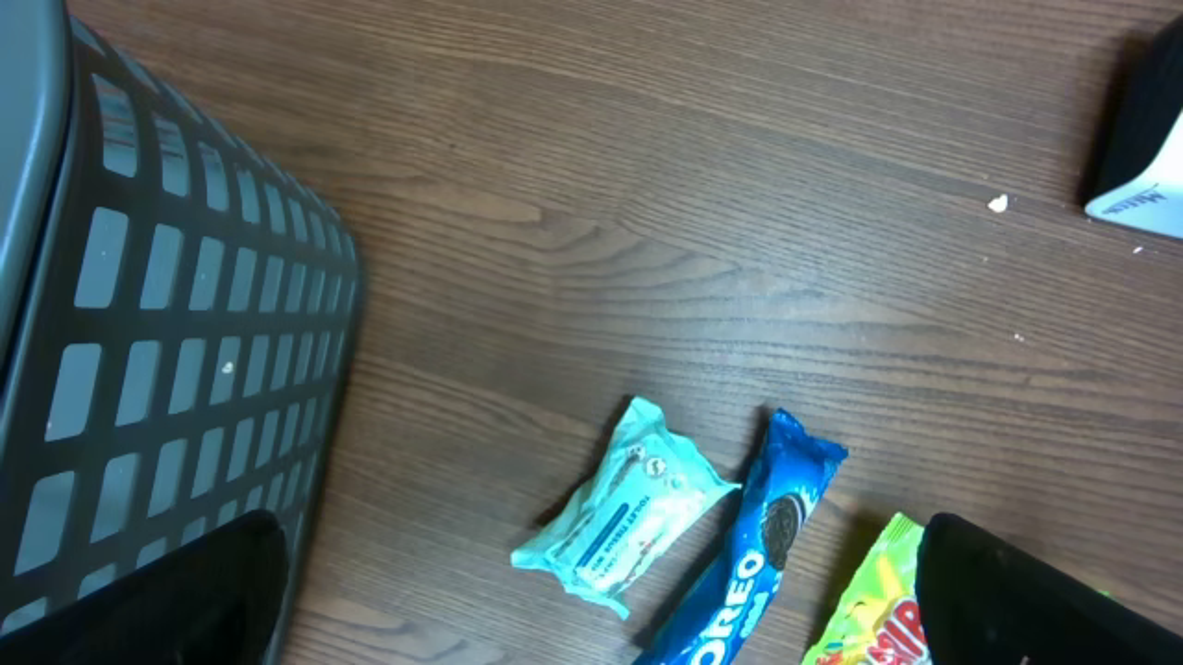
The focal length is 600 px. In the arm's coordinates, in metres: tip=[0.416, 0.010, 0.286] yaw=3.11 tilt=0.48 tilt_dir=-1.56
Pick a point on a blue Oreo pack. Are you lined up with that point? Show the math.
Blue Oreo pack: at (708, 628)
Where the gripper would land: (601, 397)
Error right in the image ~ 0.063 m
Error up in the image ~ -0.129 m
Image right, in the arm's axes = (cos(yaw), sin(yaw)) = (cos(3.11), sin(3.11)) = (-1.000, 0.032)
Image up, in the arm's axes = (-sin(yaw), cos(yaw)) = (-0.032, -1.000)
Move = error right * image right + error up * image up = 0.063 * (-1.000, 0.032) + (-0.129) * (-0.032, -1.000) = (-0.059, 0.131) m
Target = tip + move = (0.416, 0.010) + (-0.059, 0.131) = (0.357, 0.141) m
Length of the move = sqrt((-0.059)**2 + 0.131**2) = 0.144 m
Lined up (within 0.02 m)? 0.144 >= 0.02, so no
